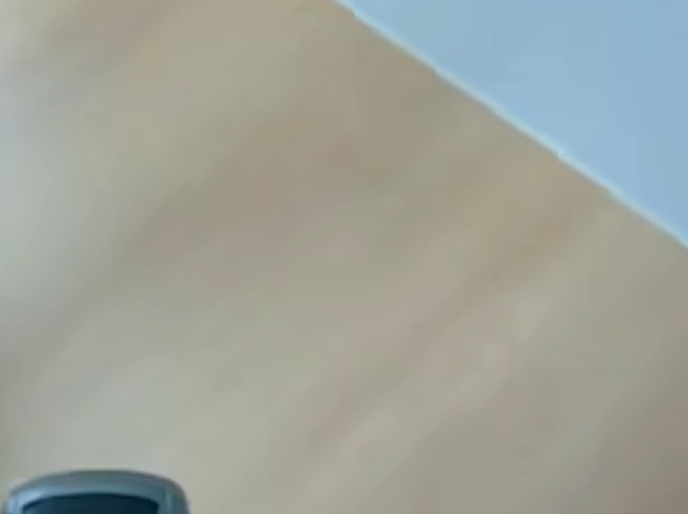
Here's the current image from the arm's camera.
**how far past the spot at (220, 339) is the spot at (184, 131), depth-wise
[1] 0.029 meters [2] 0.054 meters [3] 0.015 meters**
[2] 0.054 meters

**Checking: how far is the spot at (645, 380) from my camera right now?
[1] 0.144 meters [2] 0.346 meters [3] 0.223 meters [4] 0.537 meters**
[2] 0.346 meters

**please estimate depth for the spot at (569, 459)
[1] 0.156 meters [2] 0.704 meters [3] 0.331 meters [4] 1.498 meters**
[3] 0.331 meters

